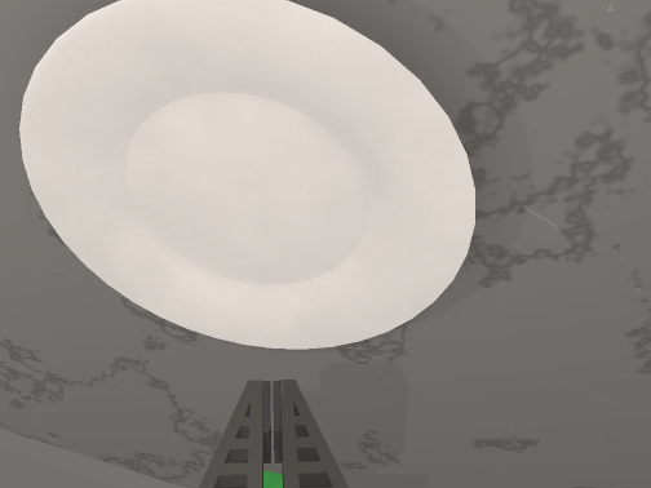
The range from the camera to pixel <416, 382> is 328 mm.
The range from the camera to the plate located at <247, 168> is 223 mm.
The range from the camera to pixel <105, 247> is 260 mm.
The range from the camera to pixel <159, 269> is 271 mm.
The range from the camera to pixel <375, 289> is 256 mm.
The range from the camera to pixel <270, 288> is 276 mm.
